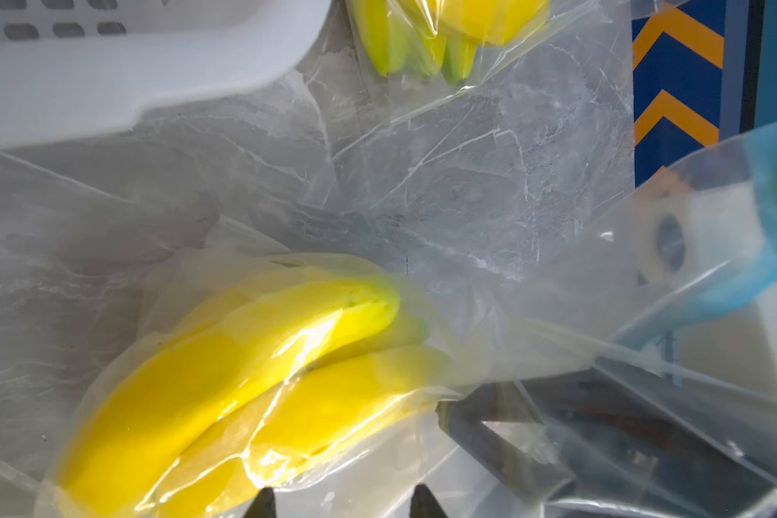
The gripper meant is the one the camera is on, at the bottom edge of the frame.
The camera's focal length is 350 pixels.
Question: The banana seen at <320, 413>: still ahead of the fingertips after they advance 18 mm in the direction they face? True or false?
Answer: True.

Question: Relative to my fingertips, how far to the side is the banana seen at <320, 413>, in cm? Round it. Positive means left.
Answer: +1

